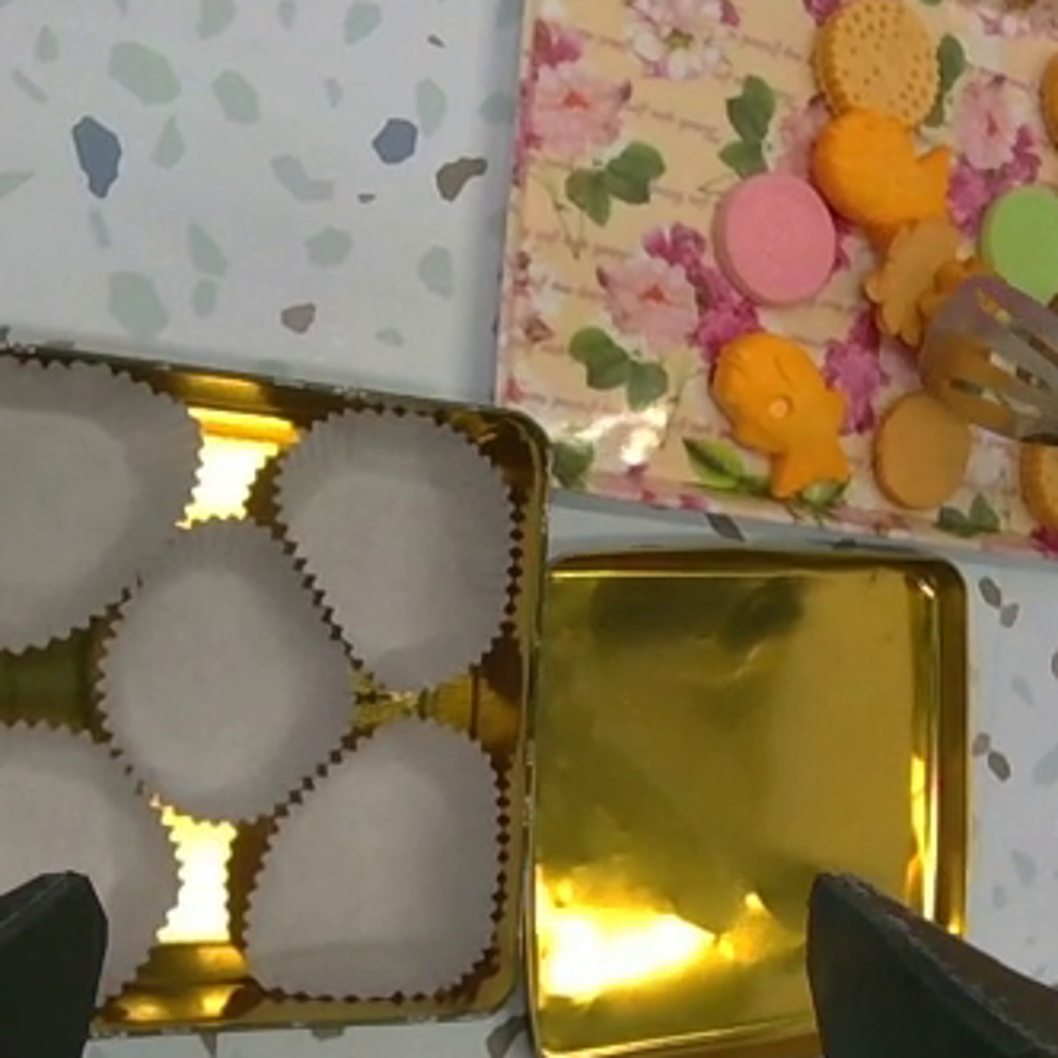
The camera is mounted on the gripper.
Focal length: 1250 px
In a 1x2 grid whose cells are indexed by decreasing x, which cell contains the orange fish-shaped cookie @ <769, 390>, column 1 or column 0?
Column 0.
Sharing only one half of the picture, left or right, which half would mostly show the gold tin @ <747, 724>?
Right.
